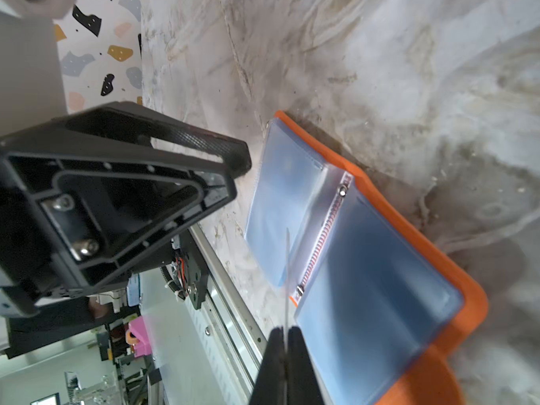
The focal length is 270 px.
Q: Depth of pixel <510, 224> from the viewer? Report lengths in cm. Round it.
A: 8 cm
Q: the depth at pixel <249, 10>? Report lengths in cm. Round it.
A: 19 cm
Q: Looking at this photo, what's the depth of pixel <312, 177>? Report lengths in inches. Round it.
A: 6 in
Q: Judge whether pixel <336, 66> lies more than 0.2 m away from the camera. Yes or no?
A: no
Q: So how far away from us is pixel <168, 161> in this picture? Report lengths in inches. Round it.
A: 4 in
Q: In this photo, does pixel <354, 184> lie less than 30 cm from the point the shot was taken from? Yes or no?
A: yes
